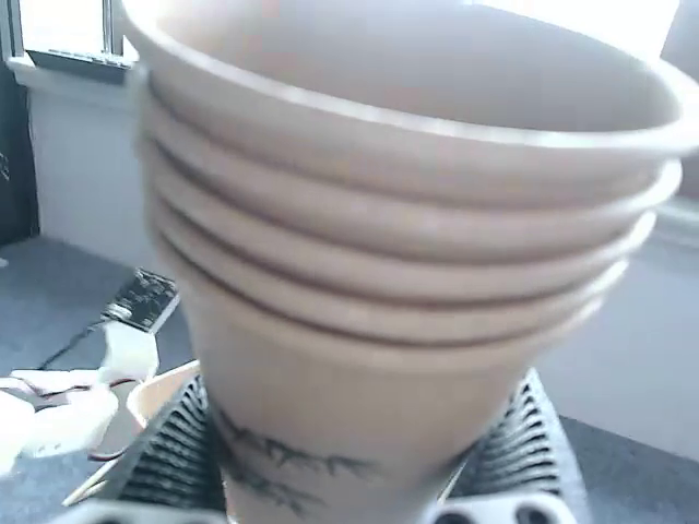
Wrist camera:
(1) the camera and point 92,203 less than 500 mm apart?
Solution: No
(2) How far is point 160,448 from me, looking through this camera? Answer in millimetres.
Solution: 111 mm
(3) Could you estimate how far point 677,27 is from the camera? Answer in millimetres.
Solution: 519 mm
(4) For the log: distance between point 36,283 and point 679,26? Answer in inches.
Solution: 34.2 in
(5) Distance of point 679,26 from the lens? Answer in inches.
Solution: 20.4 in
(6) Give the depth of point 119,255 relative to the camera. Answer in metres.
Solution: 0.794 m
